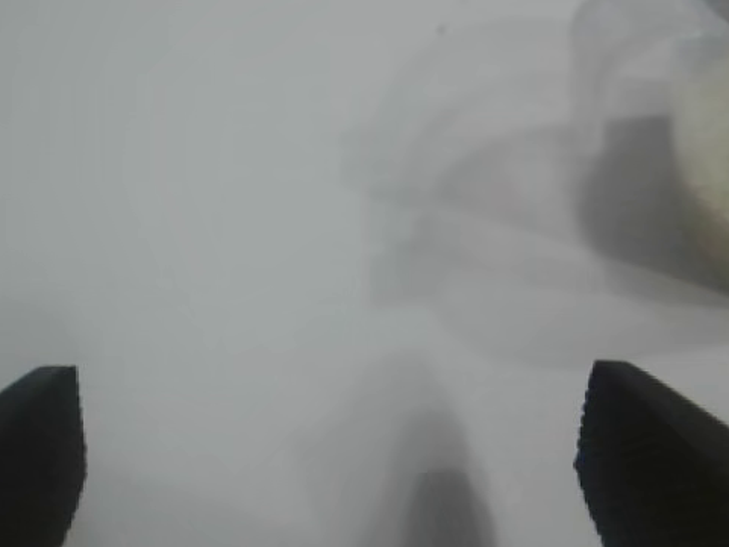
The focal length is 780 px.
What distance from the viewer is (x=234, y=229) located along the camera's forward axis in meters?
0.24

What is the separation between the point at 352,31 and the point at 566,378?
0.15 metres

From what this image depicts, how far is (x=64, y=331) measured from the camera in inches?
9.40

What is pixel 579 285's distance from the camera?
20.1cm

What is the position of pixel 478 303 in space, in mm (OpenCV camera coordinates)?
(30, 8, 206)

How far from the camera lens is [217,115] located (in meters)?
0.27

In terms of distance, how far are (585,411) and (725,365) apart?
7.4 cm

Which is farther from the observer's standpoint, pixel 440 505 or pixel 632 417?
pixel 440 505

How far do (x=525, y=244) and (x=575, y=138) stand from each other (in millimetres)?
38

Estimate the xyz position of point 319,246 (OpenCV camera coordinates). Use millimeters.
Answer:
(-13, -8, 230)

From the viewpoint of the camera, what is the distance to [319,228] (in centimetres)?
23.4

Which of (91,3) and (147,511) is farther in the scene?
(91,3)

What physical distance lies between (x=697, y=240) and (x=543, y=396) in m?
0.05

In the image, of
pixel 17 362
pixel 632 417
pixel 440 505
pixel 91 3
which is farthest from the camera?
pixel 91 3

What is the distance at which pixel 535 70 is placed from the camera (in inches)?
9.57

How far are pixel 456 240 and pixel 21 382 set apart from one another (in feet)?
0.43

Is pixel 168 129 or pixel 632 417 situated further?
pixel 168 129

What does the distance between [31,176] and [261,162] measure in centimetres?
9.1

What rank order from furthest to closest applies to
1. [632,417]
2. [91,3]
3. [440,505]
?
1. [91,3]
2. [440,505]
3. [632,417]

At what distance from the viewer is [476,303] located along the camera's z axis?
20.6 centimetres

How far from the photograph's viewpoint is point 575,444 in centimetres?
18.1

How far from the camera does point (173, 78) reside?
290 millimetres

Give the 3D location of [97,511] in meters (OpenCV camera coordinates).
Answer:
(-0.069, 0.061, 0.204)
